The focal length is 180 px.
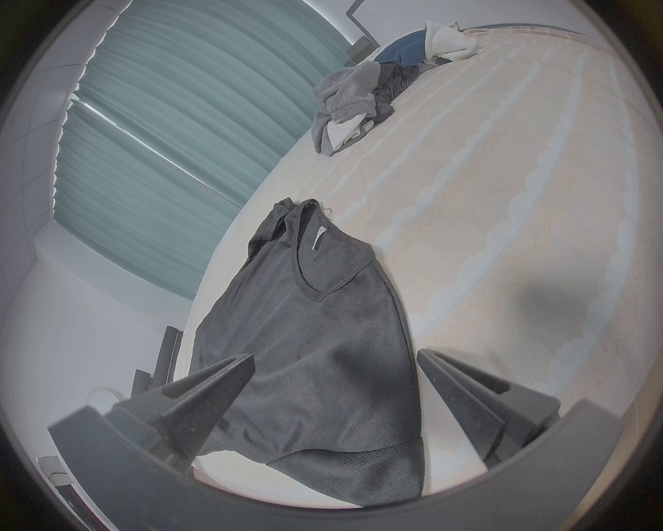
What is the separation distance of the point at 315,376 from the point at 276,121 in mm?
1662

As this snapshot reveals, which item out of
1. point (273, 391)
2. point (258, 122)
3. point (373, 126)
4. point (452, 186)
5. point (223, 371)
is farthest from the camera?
point (258, 122)

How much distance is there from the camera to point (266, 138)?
4.011ft

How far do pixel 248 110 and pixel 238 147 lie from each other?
0.312 metres

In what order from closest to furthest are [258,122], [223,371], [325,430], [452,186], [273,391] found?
[223,371] < [325,430] < [452,186] < [273,391] < [258,122]

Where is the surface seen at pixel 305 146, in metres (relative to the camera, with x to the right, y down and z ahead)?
(-0.114, -0.526, 0.694)

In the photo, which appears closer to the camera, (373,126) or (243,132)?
(373,126)

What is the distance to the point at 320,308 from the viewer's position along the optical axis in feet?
0.550

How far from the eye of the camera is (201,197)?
53.84 inches

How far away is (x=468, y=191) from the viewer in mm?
113

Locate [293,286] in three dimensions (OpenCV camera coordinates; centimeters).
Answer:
(-4.7, 2.5, 22.0)

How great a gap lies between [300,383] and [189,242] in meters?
2.122

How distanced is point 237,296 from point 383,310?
317 mm

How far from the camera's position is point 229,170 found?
4.282 ft

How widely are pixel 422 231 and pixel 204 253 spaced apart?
2.197m

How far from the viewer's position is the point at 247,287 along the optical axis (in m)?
0.322

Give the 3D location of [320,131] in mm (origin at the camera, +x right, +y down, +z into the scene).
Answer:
(-25, -328, 376)

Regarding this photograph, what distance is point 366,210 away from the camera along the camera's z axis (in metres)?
0.190

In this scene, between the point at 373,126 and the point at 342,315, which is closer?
the point at 342,315

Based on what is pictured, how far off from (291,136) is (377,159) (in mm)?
1444

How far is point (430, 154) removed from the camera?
158mm

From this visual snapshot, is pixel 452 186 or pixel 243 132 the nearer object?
pixel 452 186

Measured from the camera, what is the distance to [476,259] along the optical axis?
93 mm
